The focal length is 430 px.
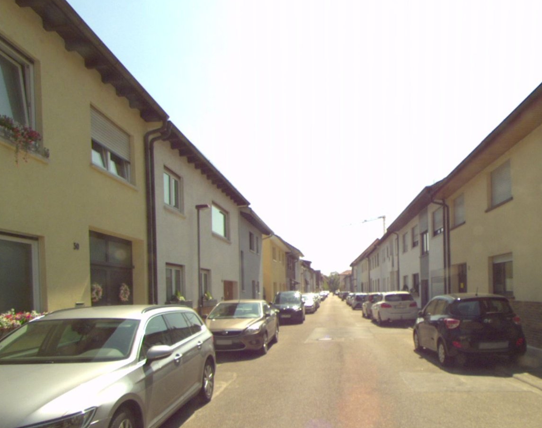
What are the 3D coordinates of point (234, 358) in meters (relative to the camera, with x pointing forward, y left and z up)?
(11.51, 0.96, -3.93)

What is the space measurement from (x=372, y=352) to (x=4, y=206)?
8.49 metres

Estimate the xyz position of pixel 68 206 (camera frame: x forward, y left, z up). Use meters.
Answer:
(8.45, 3.52, 0.05)

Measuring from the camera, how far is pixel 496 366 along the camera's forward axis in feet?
27.1

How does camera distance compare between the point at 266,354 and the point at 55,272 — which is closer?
the point at 55,272

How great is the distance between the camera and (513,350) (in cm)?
751

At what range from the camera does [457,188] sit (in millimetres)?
16022

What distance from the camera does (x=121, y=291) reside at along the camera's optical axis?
10.4 metres

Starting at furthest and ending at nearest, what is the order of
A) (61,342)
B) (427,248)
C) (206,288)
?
1. (427,248)
2. (206,288)
3. (61,342)

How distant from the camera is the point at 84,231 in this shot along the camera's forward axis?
888cm

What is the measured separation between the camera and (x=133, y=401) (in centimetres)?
392

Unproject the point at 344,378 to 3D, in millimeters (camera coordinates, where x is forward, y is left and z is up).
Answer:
(7720, -1419, -3118)

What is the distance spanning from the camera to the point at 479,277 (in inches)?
541

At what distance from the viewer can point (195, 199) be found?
1583cm

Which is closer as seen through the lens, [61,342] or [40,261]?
[61,342]

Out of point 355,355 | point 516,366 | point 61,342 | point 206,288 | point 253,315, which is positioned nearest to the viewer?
point 61,342

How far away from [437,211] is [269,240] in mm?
14763

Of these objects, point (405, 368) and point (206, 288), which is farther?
point (206, 288)

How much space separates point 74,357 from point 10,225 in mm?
2660

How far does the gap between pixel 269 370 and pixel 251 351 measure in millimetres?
1194

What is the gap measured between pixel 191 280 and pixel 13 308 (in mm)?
7444

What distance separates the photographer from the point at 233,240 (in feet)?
67.9

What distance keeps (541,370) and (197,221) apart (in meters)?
11.4
